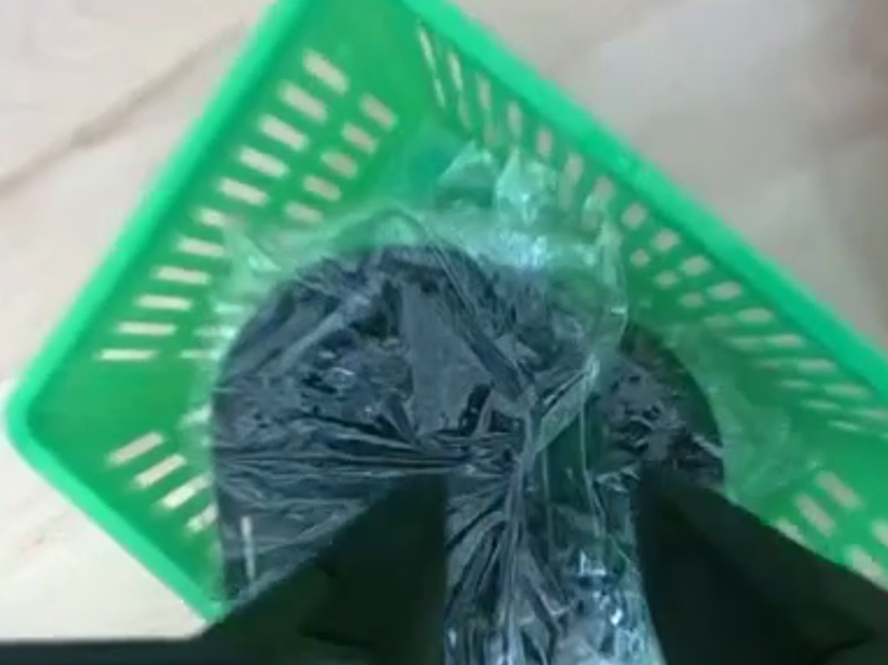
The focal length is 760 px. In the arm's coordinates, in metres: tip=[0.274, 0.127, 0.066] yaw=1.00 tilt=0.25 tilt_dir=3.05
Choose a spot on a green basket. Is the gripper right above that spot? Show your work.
Green basket: at (140, 326)
Going straight down, the gripper lands at: (542, 451)
Error right in the picture ≈ -0.082 m
Error up in the picture ≈ 0.020 m
Picture right, in the arm's axes = (cos(yaw), sin(yaw)) = (cos(1.00), sin(1.00)) = (0.540, 0.841)
Picture up, in the arm's axes = (-sin(yaw), cos(yaw)) = (-0.841, 0.540)
Move = error right × picture right + error up × picture up = -0.082 × (0.540, 0.841) + 0.020 × (-0.841, 0.540) = (-0.061, -0.058) m
Goal = tip + move = (0.274, 0.127) + (-0.061, -0.058) = (0.213, 0.069) m
Distance to move = √((-0.061)² + (-0.058)²) = 0.084 m
Lined up (within 0.02 m)? 0.084 ≥ 0.02, so no
